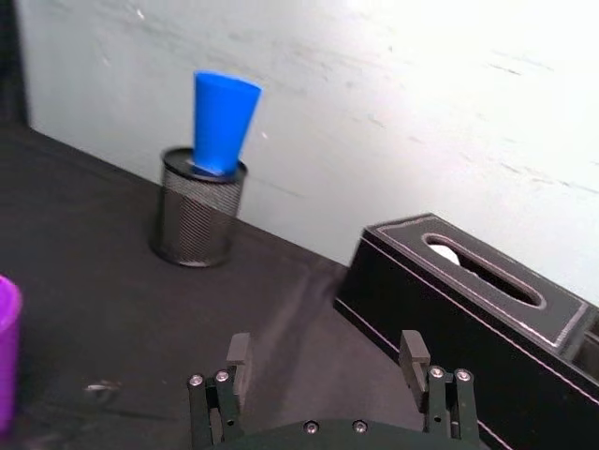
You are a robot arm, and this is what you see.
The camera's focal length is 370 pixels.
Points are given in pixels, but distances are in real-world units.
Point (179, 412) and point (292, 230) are 21.5 inches apart.
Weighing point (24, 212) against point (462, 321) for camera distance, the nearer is point (462, 321).
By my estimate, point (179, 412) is 9.3 inches from the camera.
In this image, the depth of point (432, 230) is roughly 14.7 inches.
